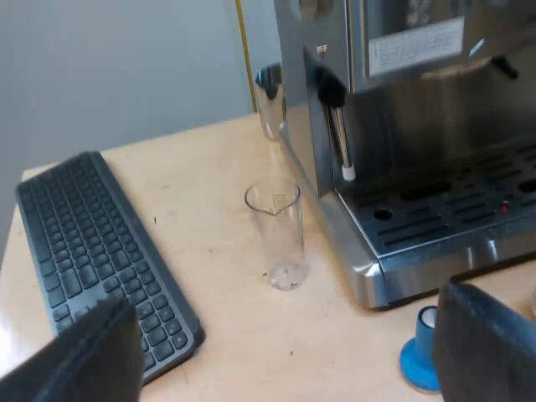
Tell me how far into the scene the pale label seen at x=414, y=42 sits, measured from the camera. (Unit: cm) 34.8 cm
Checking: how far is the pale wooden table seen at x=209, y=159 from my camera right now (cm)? 74.5 cm
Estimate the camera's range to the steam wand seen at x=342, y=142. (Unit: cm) 50.5 cm
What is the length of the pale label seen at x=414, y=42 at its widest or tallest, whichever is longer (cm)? 6.9 cm
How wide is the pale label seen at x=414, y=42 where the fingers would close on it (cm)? 2.6 cm
